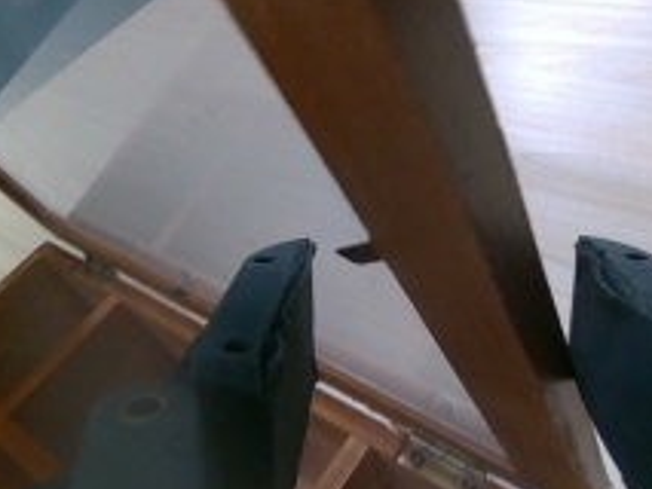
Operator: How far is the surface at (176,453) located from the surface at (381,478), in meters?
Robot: 0.146 m
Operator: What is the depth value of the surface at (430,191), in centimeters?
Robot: 6.3 cm
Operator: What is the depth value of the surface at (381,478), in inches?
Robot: 7.7 in
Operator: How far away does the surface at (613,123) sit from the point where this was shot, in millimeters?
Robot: 309 mm
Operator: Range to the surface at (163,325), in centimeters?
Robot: 26.7 cm
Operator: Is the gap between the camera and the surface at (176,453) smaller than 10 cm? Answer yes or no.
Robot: yes
